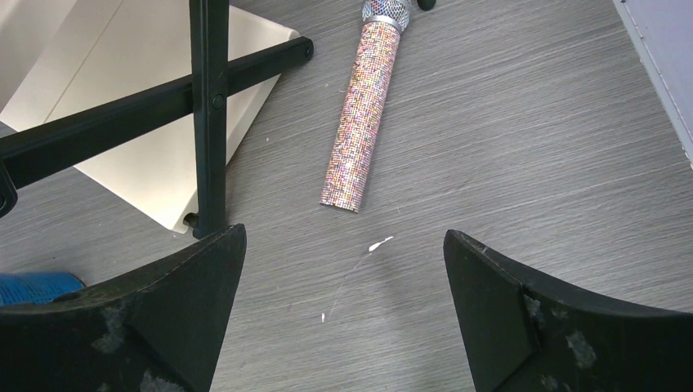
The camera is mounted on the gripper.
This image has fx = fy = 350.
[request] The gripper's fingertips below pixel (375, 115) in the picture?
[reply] yes
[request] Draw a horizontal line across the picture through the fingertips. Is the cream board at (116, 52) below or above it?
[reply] above
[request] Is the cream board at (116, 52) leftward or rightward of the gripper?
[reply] left
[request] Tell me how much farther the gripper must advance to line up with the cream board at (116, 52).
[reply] 12.2 in
